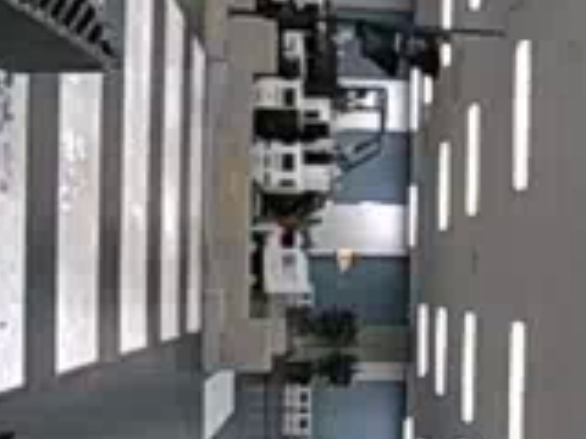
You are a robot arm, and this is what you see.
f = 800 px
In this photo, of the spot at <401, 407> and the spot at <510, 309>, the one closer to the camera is the spot at <510, 309>.
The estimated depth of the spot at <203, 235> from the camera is 6.69m.
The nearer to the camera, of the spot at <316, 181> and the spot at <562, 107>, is the spot at <562, 107>.
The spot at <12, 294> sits 2.77m from the camera.
